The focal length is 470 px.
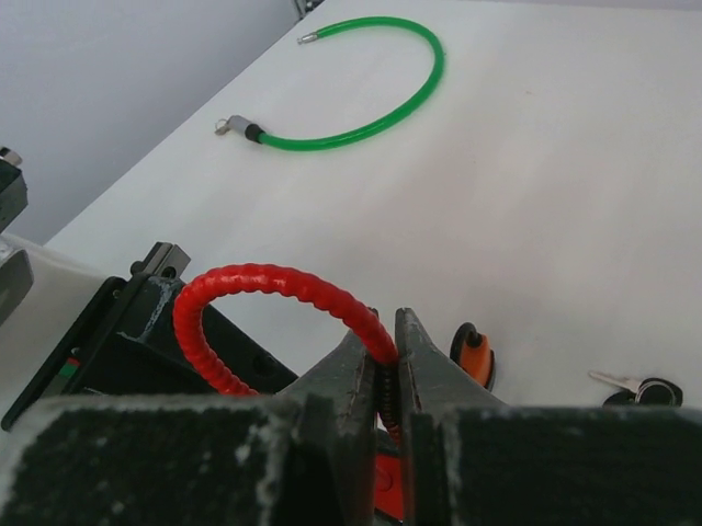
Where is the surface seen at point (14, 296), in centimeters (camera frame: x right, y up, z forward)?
(-8.1, -0.8, 12.0)

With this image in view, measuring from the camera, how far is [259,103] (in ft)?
2.138

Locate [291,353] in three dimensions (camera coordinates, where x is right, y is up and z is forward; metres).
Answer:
(-0.048, -0.074, 0.391)

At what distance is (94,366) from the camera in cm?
13.6

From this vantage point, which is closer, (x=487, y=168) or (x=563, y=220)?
(x=563, y=220)

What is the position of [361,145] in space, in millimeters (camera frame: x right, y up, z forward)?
(12, 131, 526)

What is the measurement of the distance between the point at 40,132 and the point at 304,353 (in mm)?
504

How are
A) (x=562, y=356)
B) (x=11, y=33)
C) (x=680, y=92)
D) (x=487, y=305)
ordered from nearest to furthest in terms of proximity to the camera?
(x=562, y=356) < (x=487, y=305) < (x=680, y=92) < (x=11, y=33)

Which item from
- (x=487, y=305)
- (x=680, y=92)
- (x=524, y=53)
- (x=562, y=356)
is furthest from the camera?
(x=524, y=53)

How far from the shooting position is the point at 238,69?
82.1 centimetres

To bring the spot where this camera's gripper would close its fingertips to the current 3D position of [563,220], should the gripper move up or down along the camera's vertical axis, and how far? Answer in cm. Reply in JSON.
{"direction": "up", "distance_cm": 5.3}

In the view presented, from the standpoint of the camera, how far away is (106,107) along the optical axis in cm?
68.8

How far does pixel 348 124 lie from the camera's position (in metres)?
0.559

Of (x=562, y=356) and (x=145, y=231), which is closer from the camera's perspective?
(x=562, y=356)

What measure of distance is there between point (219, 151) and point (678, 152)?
1.656 ft

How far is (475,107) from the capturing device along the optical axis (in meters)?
0.502

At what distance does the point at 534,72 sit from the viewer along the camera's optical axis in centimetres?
50.5

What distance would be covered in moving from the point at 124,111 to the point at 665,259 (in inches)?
27.93

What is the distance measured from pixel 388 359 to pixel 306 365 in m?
0.281

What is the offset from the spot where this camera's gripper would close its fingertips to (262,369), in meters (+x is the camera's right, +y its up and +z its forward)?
(-0.041, -0.018, 0.014)

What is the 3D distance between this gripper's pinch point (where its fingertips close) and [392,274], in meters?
0.258

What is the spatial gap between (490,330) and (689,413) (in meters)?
0.324

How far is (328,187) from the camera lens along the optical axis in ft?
1.643

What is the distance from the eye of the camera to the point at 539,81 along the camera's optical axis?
0.494 metres

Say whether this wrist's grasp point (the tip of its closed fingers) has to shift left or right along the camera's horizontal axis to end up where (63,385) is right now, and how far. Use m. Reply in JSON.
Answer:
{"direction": "left", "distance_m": 0.091}

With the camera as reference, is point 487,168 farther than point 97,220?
No

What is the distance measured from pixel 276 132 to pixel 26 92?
315 mm
